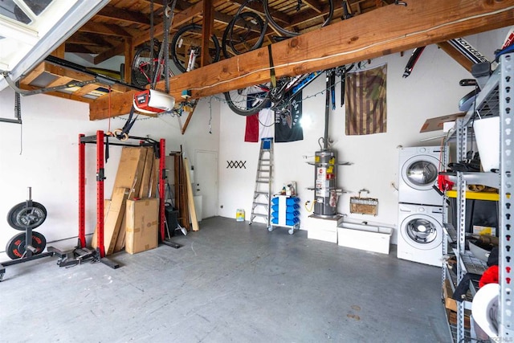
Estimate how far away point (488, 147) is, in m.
0.965
